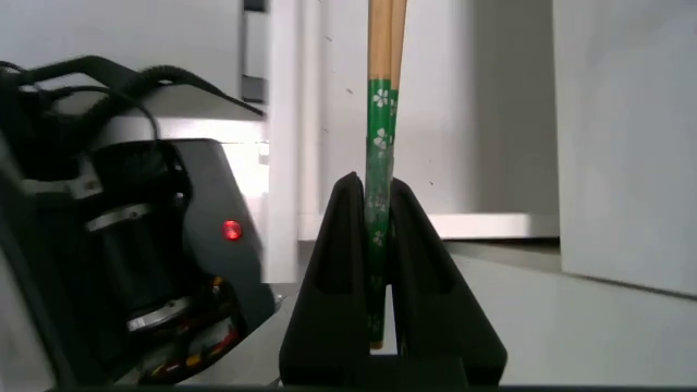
### How far away does point (357, 166) sit from the point where this was shot? Roughly is fine.
Around 39 centimeters.

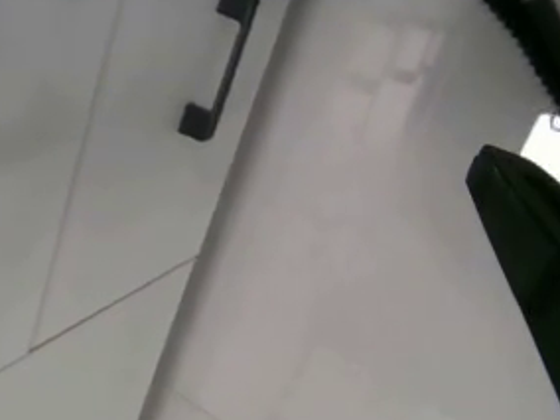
### How far away does point (227, 121) sit from the point where this was shot? Roughly is fine.
Around 43 centimeters.

